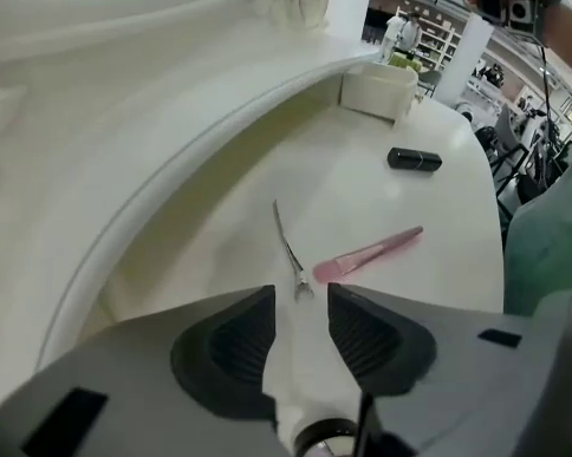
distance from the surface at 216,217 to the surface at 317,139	14.9 centimeters.
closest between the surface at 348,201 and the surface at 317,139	The surface at 348,201.
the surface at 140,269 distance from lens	13.2 centimeters.
